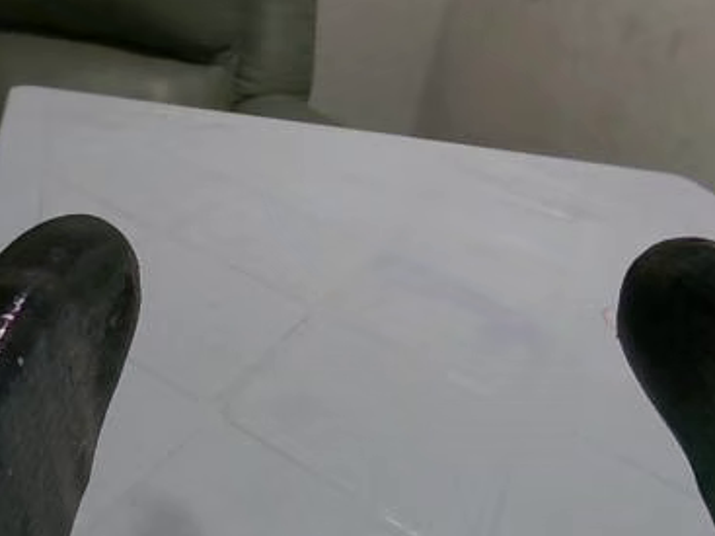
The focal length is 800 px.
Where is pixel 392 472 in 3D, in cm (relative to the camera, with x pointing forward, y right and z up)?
(31.6, 1.3, -7.8)

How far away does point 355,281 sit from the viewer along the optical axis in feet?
1.555

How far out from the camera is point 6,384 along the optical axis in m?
0.066

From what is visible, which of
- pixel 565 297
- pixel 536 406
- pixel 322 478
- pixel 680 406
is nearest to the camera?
pixel 680 406

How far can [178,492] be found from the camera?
27.6cm

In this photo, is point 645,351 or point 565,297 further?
point 565,297

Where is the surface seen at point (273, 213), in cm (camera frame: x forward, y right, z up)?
(54.7, -5.7, 3.8)

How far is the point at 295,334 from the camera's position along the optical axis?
39.7 centimetres

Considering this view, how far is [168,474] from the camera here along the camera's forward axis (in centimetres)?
28.3

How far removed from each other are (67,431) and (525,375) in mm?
359

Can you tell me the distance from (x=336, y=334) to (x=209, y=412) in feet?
0.333

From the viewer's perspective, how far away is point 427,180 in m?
0.734

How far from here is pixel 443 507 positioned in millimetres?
305

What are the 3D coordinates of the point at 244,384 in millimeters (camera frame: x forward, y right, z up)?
(346, -48, -49)

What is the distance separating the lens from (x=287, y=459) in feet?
1.010

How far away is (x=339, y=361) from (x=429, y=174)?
0.393 m

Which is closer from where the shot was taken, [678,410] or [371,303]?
[678,410]

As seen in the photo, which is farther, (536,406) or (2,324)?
(536,406)

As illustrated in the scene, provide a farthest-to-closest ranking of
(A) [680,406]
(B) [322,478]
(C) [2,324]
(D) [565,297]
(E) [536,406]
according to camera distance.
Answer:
(D) [565,297]
(E) [536,406]
(B) [322,478]
(A) [680,406]
(C) [2,324]

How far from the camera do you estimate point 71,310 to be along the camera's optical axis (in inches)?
3.09

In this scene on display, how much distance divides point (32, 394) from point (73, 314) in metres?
0.011

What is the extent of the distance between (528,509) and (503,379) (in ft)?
0.325

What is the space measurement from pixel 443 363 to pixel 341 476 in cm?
11.7
